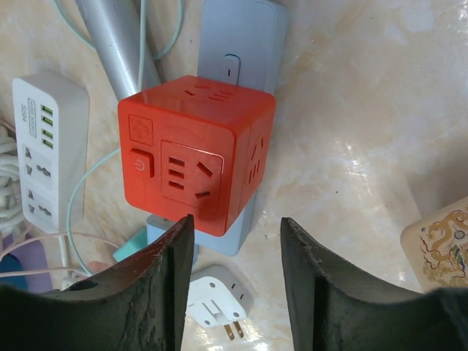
Query: Sideways distance, fingertips to the white plug located at <219, 295> (inches)?
Result: 0.8 inches to the left.
Query: In this image, how far are the gripper's fingertips from the white power strip located at <50, 100> (inches)?
Result: About 7.4 inches from the white power strip located at <50, 100>.
Query: After going 0.4 inches forward, am I still short of the white plug located at <219, 295>? Answer yes or no.
Result: Yes.
